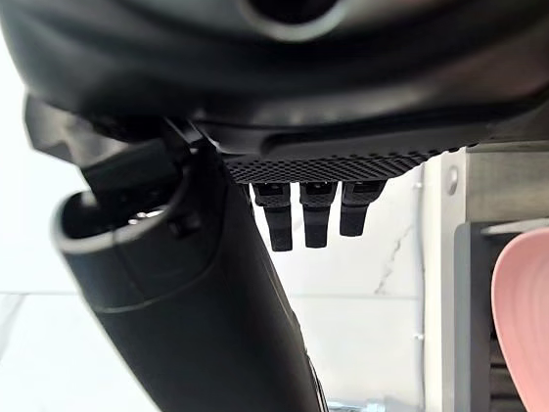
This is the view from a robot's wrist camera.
Give the depth of point (243, 195) relative to the camera. Answer: Roughly 7.1 cm.
I need to know which of point (396, 152) and point (294, 16) is farther from the camera. Answer: Point (396, 152).
What distance is there between point (243, 195) and point (224, 342)? Answer: Roughly 3.4 cm.
what is distance of point (224, 342) to the camera Answer: Roughly 6.3 cm.
